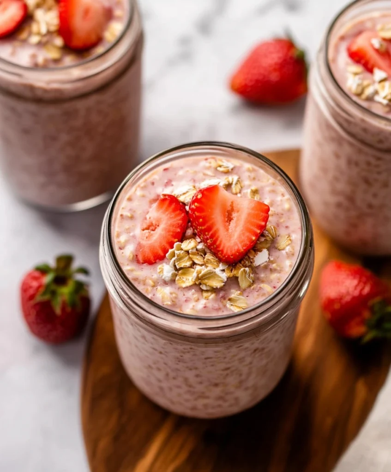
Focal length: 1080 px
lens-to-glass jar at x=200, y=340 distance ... 40 centimetres
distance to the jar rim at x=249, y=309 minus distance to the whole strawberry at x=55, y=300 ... -10 centimetres
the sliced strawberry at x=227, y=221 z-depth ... 41 centimetres
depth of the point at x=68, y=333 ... 50 centimetres
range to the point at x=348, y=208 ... 50 centimetres
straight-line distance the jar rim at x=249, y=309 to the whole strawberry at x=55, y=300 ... 13 centimetres
